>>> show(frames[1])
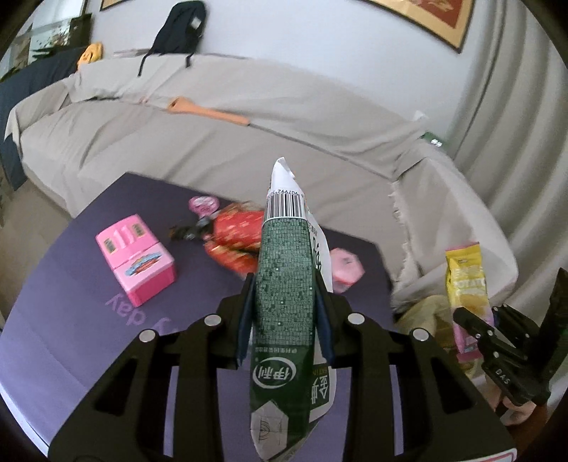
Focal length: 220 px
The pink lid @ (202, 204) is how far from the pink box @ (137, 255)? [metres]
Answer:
0.168 meters
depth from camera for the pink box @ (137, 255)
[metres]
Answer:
0.222 meters
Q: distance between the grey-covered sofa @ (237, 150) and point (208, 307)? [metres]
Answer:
0.502 meters
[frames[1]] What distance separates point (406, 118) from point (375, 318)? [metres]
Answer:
0.834 meters
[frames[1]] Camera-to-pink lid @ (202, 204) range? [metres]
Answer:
0.368 meters
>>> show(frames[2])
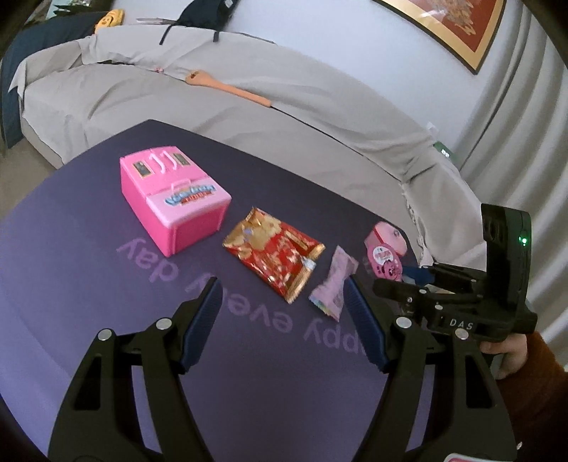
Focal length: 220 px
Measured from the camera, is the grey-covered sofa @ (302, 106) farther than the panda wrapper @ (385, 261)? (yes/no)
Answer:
yes
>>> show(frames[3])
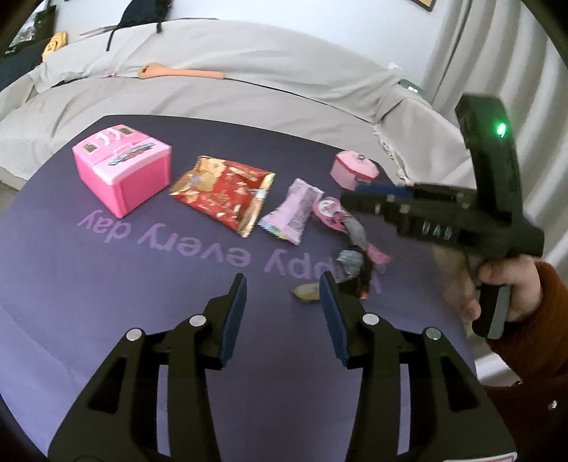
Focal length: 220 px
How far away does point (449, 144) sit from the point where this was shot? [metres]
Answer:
0.392 meters
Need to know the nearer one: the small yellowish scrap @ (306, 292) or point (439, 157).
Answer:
the small yellowish scrap @ (306, 292)
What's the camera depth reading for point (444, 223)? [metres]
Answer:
0.101 meters
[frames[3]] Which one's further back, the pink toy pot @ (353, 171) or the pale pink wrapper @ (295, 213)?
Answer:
the pink toy pot
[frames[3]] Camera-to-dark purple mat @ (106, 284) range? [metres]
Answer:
0.117 meters
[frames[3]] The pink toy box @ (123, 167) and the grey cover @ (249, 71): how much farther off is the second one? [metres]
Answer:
0.578 meters
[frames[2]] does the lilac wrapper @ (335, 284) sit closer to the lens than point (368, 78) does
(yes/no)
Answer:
yes
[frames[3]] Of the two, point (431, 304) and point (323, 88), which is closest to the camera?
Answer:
point (431, 304)
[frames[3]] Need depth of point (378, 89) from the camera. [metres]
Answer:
0.730 meters
